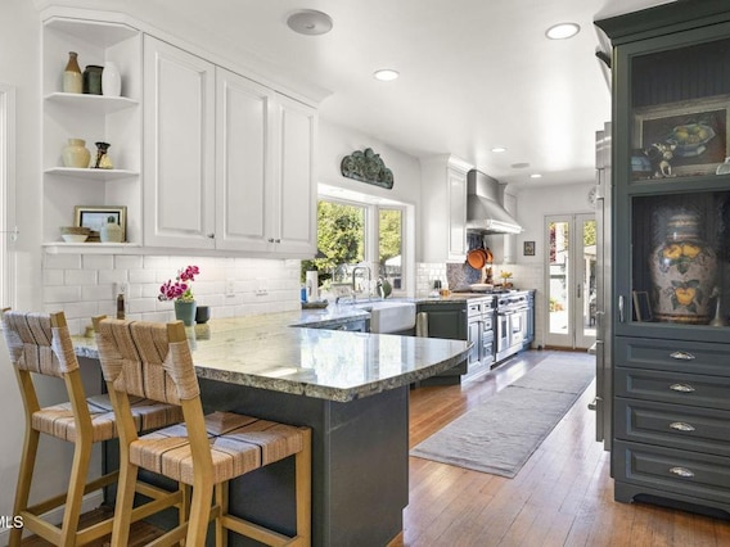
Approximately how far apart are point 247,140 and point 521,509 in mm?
2568

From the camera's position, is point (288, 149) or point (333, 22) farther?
point (288, 149)

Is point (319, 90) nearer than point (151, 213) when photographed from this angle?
No

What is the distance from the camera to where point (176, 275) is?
308cm

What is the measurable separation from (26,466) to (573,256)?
7.18m

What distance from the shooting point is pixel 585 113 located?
13.8 ft

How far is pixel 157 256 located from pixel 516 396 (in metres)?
3.47

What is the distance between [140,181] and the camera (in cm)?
262

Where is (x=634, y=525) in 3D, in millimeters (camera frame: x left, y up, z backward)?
(-1267, -1188, -2407)

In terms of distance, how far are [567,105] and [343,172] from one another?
1.92m

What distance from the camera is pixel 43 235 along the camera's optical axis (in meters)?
2.48

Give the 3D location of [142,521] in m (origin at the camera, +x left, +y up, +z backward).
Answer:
(1.05, -1.17, -2.47)

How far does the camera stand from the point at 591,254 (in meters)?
7.49

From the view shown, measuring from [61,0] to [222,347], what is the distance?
178cm

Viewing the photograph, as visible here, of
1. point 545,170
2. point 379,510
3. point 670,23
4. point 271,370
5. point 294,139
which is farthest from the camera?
point 545,170

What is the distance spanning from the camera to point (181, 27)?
2.74m

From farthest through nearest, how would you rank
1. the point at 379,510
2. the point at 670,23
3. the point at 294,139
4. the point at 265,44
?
the point at 294,139 → the point at 265,44 → the point at 670,23 → the point at 379,510

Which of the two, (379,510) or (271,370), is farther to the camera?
(379,510)

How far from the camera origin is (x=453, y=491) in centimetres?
280

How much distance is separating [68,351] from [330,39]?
2.09 metres

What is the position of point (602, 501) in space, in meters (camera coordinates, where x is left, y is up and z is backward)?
(-1.23, -1.18, -2.66)

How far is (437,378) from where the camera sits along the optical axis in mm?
5259

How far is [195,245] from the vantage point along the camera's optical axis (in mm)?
2888
